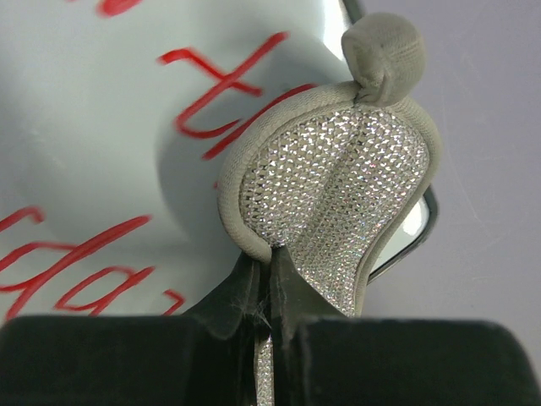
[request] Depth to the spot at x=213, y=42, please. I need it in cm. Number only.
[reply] 9.9
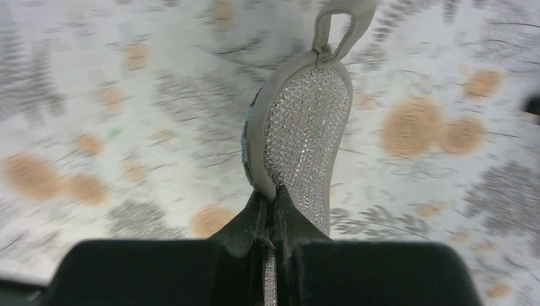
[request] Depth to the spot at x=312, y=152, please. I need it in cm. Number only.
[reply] 14.0
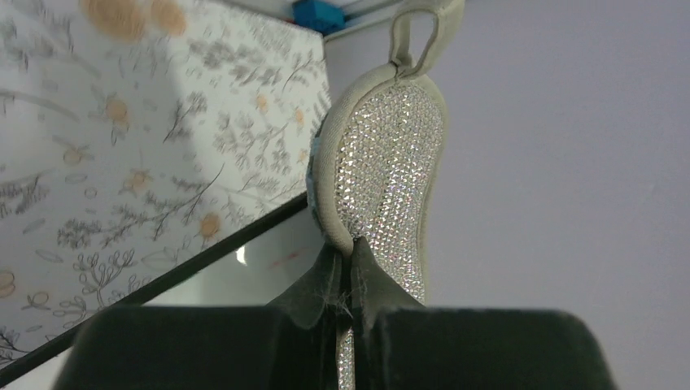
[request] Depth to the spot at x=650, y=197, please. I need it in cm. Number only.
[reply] 36.3
